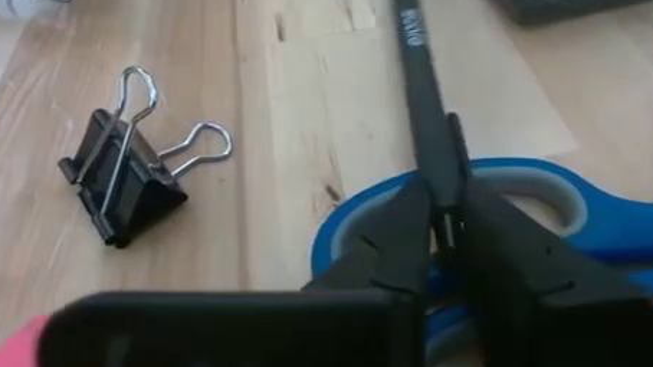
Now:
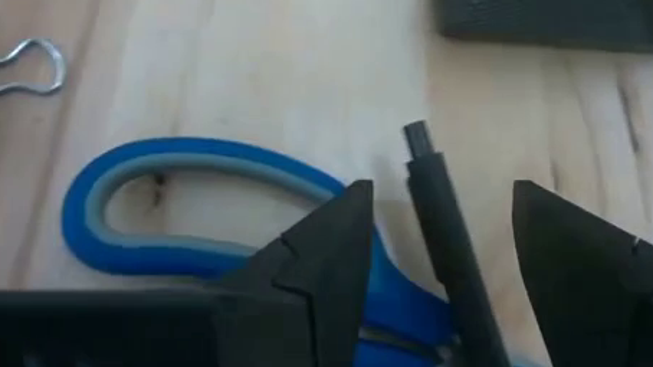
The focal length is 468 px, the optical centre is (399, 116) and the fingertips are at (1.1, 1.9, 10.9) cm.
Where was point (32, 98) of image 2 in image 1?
[213, 165]
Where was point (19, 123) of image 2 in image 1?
[209, 185]
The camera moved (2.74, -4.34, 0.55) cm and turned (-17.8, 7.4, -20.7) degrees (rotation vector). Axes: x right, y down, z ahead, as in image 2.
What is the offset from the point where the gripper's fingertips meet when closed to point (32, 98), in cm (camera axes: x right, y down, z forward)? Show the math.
Same point in image 1: (213, 165)
Lens distortion: small
Corrected for the turn = (213, 165) rotated by (17.8, -7.4, 20.7) degrees = (152, -70)
Shift in y = -70 − 98 = -168 px
Pixels from centre = -70 − 116 = -186 px
Depth = (focal length × move down − pixels from centre × move ahead) / shift = (468 × (-4.34) − (-186) × 0.55) / (-168) = (-2031.12 − (-102.3)) / (-168) = -1928.82 / (-168) = 11.5 cm
Right of the camera ≈ -9.2 cm
Down from the camera ≈ -0.4 cm
Offset = (right, down, depth) − fingertips = (-9.2, -0.4, 11.5) − (1.1, 1.9, 10.9) = (-10.3, -2.3, 0.6) cm
Between the fingers? no
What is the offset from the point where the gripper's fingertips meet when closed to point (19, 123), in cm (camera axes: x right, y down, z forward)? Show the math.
Same point in image 1: (209, 185)
Lens distortion: small
Corrected for the turn = (209, 185) rotated by (17.8, -7.4, 20.7) degrees = (143, -50)
Shift in y = -50 − 123 = -173 px
Pixels from centre = -50 − 116 = -166 px
Depth = (focal length × move down − pixels from centre × move ahead) / shift = (468 × (-4.34) − (-166) × 0.55) / (-173) = (-2031.12 − (-91.3)) / (-173) = -1939.82 / (-173) = 11.2 cm
Right of the camera = (x − centre x) × depth / focal length = (19 − 399) × 11.2 / 468 = -9.1 cm
Down from the camera = (y − centre y) × depth / focal length = (123 − 116) × 11.2 / 468 = 0.2 cm
Offset = (right, down, depth) − fingertips = (-9.1, 0.2, 11.2) − (1.1, 1.9, 10.9) = (-10.2, -1.7, 0.3) cm
Between the fingers? no
